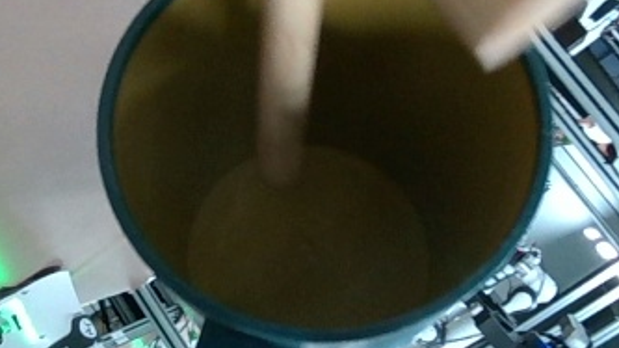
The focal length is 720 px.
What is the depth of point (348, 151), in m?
0.191
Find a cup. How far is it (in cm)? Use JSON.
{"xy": [424, 131], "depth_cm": 16.4}
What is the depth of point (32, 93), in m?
0.660
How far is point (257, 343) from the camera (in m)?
0.127
